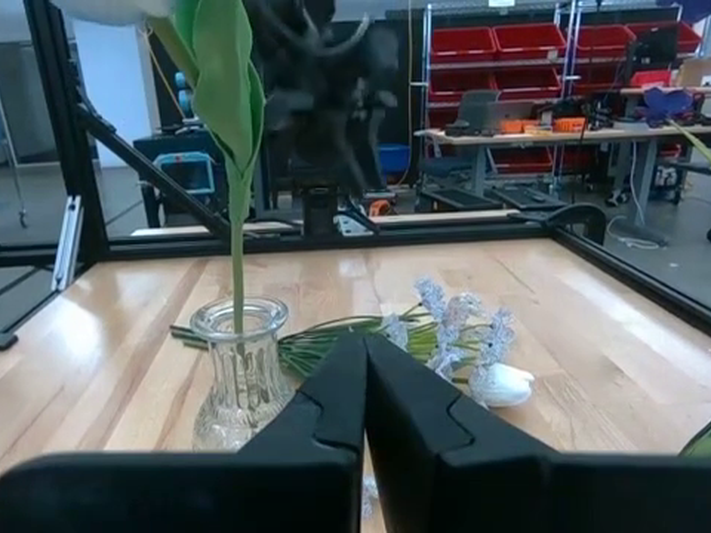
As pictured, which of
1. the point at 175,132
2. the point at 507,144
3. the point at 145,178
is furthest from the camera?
the point at 507,144

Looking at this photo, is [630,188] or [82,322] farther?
[630,188]

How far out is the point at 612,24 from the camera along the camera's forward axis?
3.681 metres

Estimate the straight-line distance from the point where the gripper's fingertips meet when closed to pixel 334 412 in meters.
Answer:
0.043

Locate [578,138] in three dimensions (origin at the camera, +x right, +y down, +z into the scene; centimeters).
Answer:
(128.1, -74.1, 285.8)

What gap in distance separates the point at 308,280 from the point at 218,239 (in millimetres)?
206

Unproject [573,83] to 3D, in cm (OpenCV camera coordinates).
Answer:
(163.4, -137.7, 371.5)

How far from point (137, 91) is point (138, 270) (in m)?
3.888

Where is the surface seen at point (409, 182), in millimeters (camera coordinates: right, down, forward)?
(392, -620, 3583)

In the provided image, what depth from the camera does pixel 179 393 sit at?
1.313ft

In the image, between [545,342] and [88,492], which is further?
[545,342]

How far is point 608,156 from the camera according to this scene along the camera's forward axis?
370.9 cm

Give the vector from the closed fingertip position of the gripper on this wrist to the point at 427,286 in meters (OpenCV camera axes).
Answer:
(0.053, -0.003, 0.266)

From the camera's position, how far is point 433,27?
11.661 ft

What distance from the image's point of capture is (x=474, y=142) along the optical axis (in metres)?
2.945

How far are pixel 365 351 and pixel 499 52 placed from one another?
3.985m

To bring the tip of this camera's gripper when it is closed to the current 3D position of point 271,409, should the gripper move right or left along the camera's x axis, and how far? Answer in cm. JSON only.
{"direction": "left", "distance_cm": 4.7}

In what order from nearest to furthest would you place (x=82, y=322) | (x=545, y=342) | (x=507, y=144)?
(x=545, y=342)
(x=82, y=322)
(x=507, y=144)

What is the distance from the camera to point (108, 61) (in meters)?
3.833

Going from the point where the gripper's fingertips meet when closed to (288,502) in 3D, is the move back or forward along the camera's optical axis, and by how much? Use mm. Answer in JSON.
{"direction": "back", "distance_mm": 75}

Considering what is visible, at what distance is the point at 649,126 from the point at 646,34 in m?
1.074

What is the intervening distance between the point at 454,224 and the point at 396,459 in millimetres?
752

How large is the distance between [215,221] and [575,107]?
3.092 m

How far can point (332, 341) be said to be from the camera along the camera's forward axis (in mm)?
462

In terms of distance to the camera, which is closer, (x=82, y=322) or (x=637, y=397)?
(x=637, y=397)

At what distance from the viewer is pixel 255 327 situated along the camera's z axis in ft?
0.802

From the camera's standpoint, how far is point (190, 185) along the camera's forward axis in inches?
103.41
